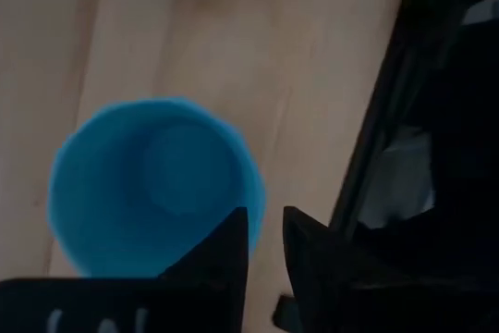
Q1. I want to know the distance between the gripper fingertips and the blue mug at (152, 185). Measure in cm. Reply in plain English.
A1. 12.4 centimeters from the fingertips.

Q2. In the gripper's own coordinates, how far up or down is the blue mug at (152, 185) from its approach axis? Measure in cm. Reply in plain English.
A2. Shift 2.7 centimeters down.

